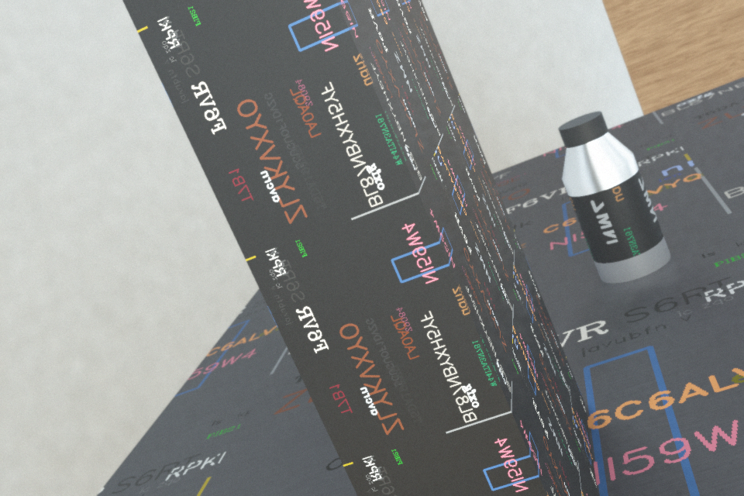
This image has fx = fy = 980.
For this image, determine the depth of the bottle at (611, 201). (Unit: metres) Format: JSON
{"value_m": 0.63}

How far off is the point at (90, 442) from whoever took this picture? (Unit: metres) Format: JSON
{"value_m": 2.94}

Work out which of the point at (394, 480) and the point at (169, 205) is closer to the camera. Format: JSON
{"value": "point at (394, 480)"}

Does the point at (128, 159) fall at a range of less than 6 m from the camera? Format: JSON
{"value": true}

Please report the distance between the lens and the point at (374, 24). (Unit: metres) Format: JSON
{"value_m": 0.31}

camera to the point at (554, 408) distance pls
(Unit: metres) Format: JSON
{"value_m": 0.39}

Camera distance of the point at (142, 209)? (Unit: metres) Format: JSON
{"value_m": 3.17}

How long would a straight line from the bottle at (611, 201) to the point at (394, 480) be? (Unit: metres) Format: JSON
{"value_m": 0.37}

